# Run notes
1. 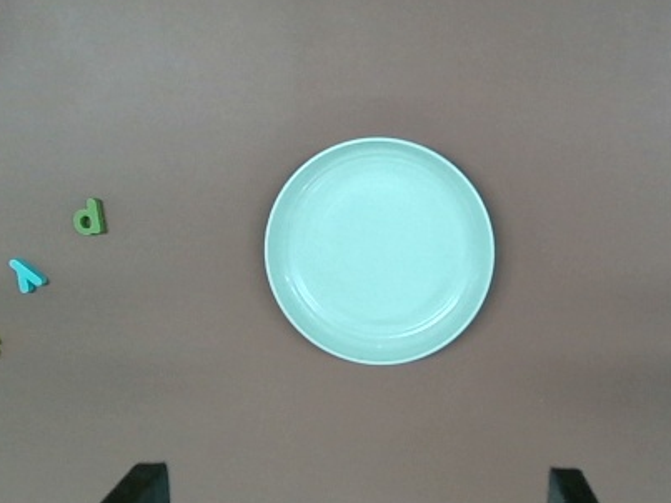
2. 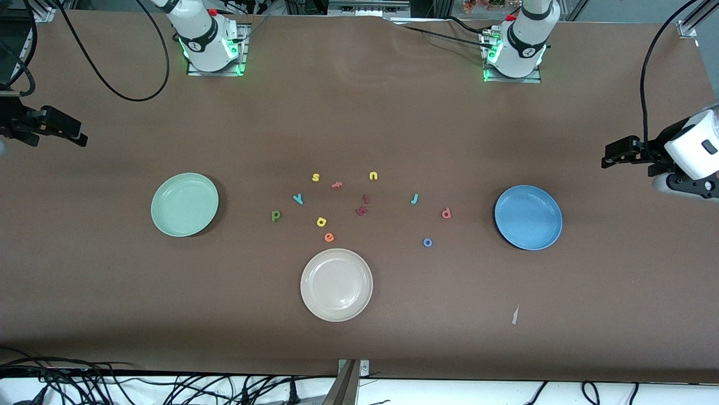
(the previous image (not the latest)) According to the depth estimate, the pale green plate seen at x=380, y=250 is 22.5 in from the camera.
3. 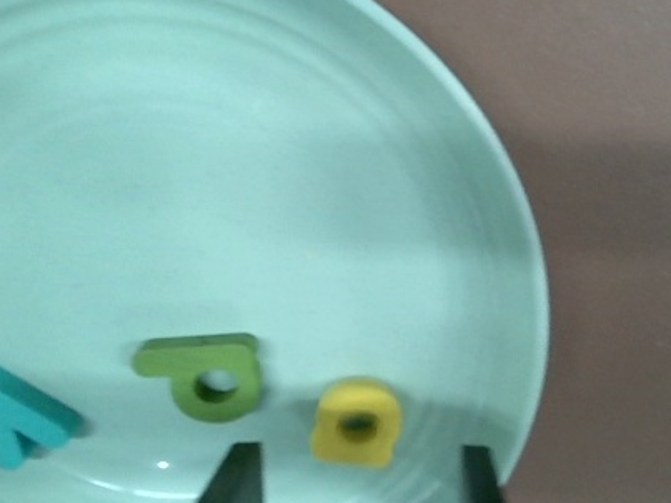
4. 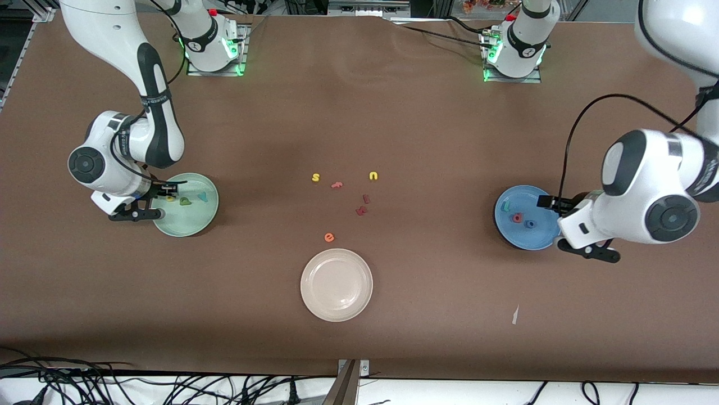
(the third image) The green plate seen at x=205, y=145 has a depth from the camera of 6.5 in.
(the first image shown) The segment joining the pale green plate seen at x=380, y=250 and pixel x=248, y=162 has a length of 5.5 in.
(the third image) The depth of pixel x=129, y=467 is 7.7 in.
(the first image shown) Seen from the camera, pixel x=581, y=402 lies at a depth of 22.4 in.
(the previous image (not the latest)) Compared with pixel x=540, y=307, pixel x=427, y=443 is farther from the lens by 1.1 in.
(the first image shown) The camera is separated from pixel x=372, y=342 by 22.9 in.
